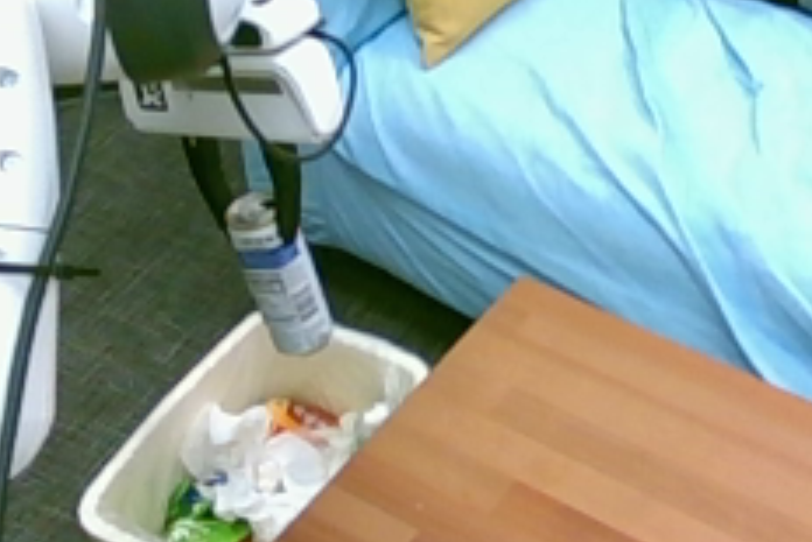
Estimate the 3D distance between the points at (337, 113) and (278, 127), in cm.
4.8
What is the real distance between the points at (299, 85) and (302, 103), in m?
0.014
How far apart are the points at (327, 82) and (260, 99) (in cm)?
5.5
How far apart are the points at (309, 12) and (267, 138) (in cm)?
10.8
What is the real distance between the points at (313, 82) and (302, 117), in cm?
2.9
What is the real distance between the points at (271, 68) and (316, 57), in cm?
3.7
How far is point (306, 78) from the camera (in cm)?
102.9
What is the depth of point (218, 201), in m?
1.151
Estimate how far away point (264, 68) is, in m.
1.032
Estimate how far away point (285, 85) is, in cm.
103.8
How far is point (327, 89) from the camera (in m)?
1.049
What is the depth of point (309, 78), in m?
1.032
